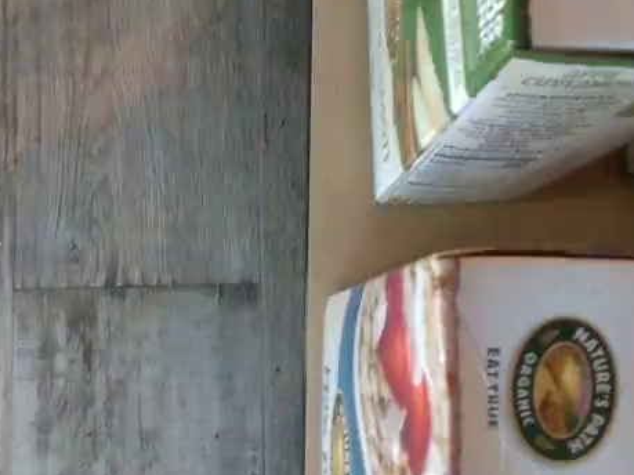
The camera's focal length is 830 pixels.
So which is further, pixel (492, 188) or pixel (600, 191)? Answer in a sentence. Of pixel (492, 188) and pixel (600, 191), the camera is farther from pixel (600, 191).
